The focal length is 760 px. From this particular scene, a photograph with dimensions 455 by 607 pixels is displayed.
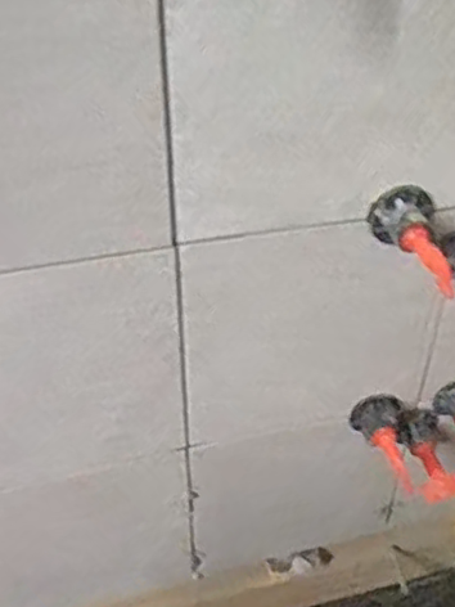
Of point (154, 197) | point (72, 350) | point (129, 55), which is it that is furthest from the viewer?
point (72, 350)

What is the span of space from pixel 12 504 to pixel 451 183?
0.301 metres

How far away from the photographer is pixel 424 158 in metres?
0.360

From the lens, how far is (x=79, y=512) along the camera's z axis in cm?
46.4

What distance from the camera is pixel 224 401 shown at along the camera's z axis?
0.440 meters

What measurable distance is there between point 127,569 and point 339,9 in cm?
38.8

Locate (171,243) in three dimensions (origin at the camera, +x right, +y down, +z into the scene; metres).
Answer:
(-0.026, -0.028, 0.358)

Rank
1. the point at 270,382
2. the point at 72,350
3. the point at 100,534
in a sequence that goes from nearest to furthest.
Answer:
the point at 72,350, the point at 270,382, the point at 100,534

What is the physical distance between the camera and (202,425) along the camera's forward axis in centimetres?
44.7

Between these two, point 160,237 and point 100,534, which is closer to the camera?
point 160,237

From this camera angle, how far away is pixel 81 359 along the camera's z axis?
39.1 centimetres

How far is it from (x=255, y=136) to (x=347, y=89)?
1.76 inches

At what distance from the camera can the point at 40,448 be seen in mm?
421

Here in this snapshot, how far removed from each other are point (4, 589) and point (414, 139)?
0.375m

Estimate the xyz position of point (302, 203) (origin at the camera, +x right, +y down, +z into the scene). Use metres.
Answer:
(0.036, -0.047, 0.358)

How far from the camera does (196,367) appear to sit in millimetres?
416

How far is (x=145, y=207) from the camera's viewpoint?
34.1 cm

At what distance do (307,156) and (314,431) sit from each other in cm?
19.9

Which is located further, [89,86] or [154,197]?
[154,197]

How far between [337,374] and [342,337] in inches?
1.20

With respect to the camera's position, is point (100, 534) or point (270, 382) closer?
point (270, 382)

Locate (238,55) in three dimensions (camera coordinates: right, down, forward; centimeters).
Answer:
(0.5, -9.9, 30.7)

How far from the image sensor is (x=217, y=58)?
306 mm
